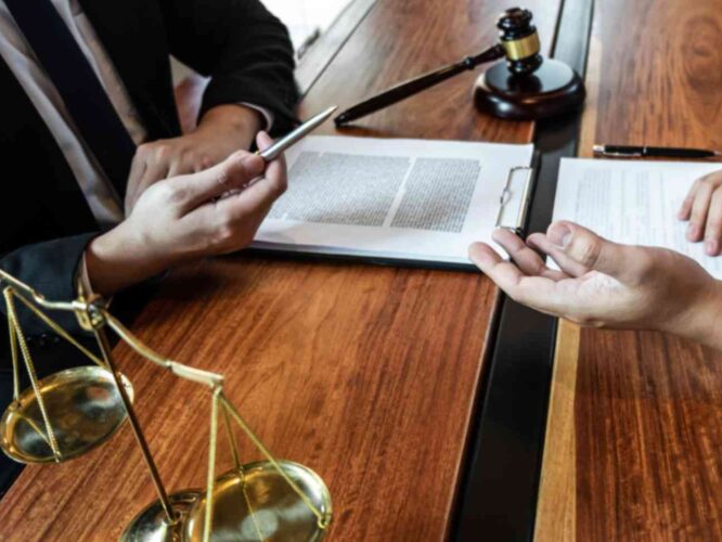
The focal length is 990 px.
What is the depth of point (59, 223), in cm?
102.4
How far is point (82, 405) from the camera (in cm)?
68.0
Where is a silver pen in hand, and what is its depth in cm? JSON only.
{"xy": [285, 144], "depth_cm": 85.8}
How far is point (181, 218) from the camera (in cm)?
86.2
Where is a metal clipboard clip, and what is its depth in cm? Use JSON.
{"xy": [510, 196], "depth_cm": 96.9}
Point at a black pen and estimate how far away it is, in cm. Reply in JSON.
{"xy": [653, 152], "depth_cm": 103.0}
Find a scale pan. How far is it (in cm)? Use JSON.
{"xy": [67, 415], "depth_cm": 67.7}
